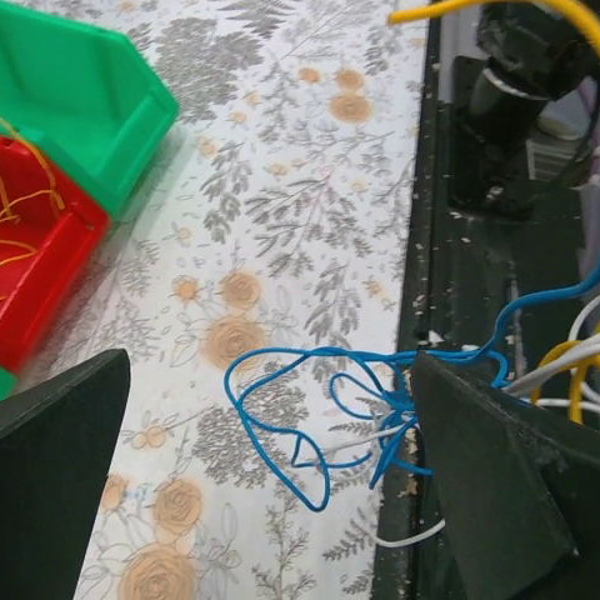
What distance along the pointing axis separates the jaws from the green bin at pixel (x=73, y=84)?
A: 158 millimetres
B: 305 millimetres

B

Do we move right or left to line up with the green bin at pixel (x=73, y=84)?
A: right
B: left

B

